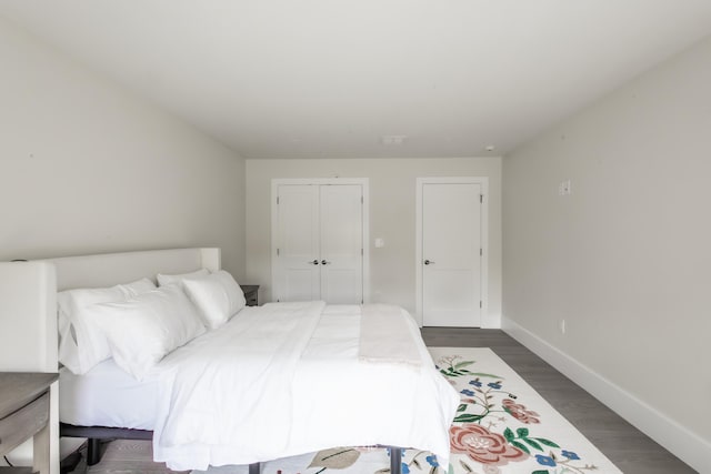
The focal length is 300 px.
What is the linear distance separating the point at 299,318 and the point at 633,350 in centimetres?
240

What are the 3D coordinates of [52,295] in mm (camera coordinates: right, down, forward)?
(-1361, 265, 1342)

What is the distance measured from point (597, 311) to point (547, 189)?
4.27 ft

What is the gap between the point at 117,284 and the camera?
6.36ft

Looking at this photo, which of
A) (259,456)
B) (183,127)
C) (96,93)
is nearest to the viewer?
(259,456)

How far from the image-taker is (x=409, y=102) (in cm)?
238

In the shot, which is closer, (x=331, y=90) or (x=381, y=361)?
(x=381, y=361)

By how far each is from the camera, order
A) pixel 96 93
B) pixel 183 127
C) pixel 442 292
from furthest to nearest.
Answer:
pixel 442 292 → pixel 183 127 → pixel 96 93

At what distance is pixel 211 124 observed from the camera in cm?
290

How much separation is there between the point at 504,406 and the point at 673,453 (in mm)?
899

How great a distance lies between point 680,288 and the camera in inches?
69.2

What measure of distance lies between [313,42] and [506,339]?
3.78m

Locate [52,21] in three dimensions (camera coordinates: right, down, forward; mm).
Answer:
(-1515, -1078, 1493)

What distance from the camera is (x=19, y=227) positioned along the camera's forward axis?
5.06 feet

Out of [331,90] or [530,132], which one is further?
[530,132]

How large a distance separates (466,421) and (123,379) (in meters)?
2.11

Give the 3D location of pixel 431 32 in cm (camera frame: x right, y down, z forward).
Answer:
(40, -107, 157)

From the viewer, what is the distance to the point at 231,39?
1.62 metres

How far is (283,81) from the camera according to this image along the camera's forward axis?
2.06m

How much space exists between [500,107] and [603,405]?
8.12ft

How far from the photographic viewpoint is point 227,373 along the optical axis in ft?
5.03

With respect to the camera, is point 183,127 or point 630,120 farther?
point 183,127

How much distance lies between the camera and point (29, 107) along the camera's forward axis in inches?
62.1
